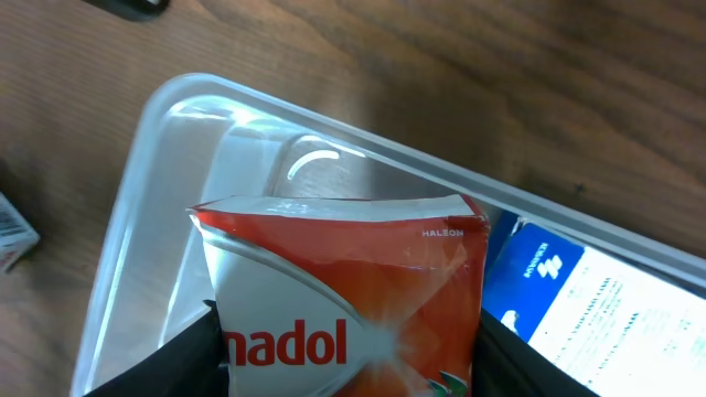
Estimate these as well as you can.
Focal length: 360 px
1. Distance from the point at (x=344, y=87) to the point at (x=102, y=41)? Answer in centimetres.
about 14.9 cm
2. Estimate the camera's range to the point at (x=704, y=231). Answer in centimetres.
about 17.0 cm
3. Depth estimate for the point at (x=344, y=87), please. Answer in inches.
about 7.5 in
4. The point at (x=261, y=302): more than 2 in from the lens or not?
yes
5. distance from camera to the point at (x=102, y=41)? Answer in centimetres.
about 21.0 cm
